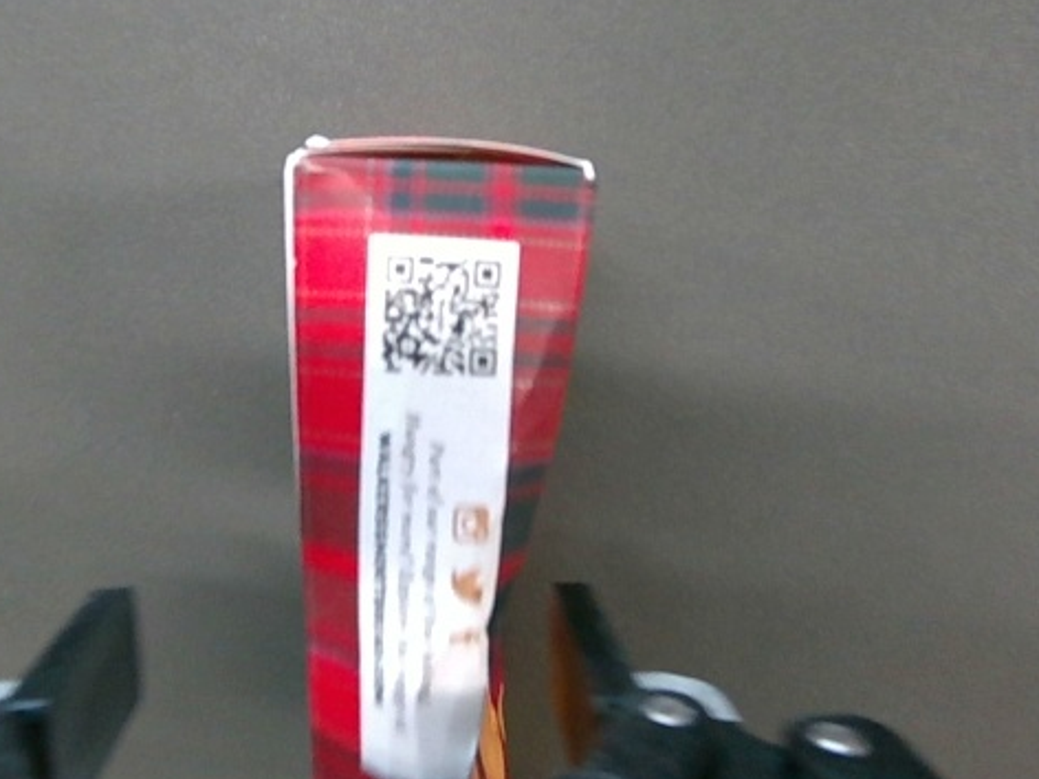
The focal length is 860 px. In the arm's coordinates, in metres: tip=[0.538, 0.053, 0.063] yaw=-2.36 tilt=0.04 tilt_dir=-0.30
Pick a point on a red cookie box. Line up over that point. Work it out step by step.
Red cookie box: at (432, 472)
Where the gripper would land: (334, 601)
Offset right in the image ≈ 0.018 m
Offset up in the image ≈ 0.040 m
Image right, in the arm's axes = (cos(yaw), sin(yaw)) = (cos(-2.36), sin(-2.36)) = (-0.710, -0.704)
Image up, in the arm's axes = (-sin(yaw), cos(yaw)) = (0.704, -0.710)
Move = offset right × image right + offset up × image up = 0.018 × (-0.710, -0.704) + 0.040 × (0.704, -0.710) = (0.015, -0.041) m
New position = tip + move = (0.538, 0.053) + (0.015, -0.041) = (0.553, 0.012) m
Length of the move = √(0.015² + (-0.041)²) = 0.044 m
Lined up before the move (within 0.02 m)? 0.044 ≥ 0.02, so no
